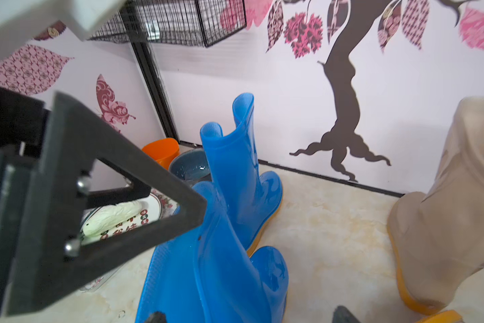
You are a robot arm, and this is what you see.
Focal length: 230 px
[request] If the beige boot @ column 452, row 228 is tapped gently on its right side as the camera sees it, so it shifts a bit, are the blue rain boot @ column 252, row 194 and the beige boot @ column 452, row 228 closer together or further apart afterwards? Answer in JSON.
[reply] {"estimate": "closer together"}
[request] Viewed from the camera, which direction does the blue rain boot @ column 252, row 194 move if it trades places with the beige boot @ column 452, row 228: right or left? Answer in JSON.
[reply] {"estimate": "right"}
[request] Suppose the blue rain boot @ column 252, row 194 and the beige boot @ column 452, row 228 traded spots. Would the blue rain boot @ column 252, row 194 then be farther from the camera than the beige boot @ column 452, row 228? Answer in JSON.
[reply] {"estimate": "no"}
